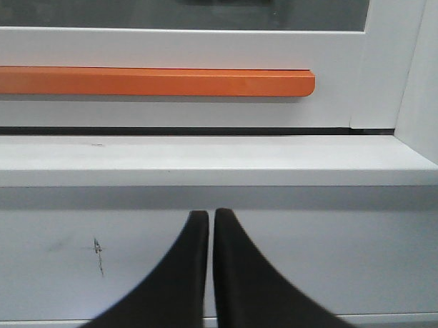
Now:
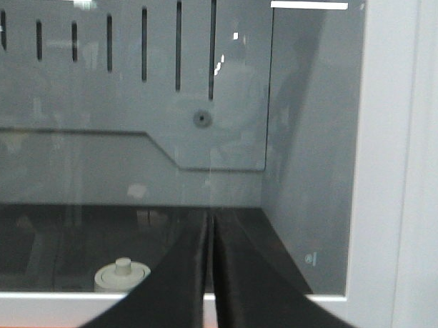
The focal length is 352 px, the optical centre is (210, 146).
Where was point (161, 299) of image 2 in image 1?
on the gripper
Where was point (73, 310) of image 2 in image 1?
[62, 50]
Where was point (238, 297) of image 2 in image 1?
on the gripper
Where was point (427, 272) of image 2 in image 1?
out of view
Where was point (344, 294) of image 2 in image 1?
[362, 30]
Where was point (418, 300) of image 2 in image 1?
out of view
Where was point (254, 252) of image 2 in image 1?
on the gripper
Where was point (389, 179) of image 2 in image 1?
out of view
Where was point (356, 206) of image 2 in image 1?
out of view
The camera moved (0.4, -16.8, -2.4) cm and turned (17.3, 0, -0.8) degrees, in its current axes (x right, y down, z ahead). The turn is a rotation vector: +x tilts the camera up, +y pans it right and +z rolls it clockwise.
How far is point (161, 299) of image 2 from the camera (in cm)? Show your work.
Same point in image 1: it moves with the camera, so can't triangulate
Estimated depth: about 6.6 cm
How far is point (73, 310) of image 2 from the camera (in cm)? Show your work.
Same point in image 1: (62, 50)
Lens distortion: small
With the camera's turn undone = (62, 50) rotated by (-17.3, 0, 0.8) degrees = (68, 157)
Disparity in y = 157 - 310 = -153 px
Pixels from centre = 157 - 146 = 11 px
Depth = (focal length * move down - pixels from centre * move ahead) / disparity = (352 * (-16.8) - 11 * (-2.4)) / (-153) = (-5913.6 - (-26.4)) / (-153) = -5887.2 / (-153) = 38.5 cm
